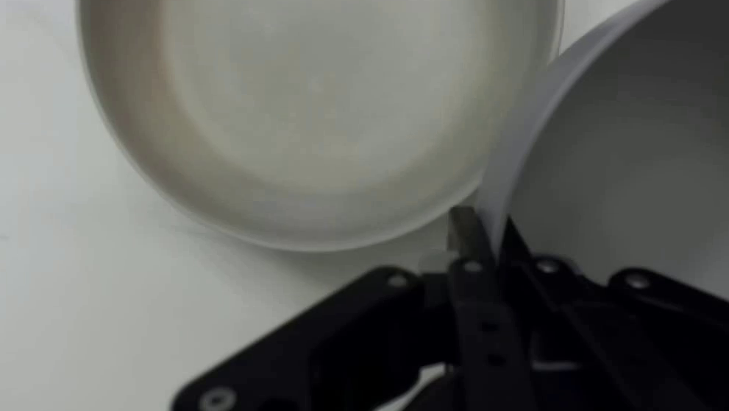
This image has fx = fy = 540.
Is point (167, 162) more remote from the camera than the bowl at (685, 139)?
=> yes
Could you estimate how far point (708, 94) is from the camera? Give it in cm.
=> Roughly 19.3 centimetres.
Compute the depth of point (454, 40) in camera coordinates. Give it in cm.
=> About 27.2 centimetres from the camera.
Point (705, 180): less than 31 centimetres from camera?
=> yes
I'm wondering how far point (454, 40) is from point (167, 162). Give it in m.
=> Looks like 0.155 metres.
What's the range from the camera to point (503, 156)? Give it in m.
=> Somewhere near 0.154 metres.
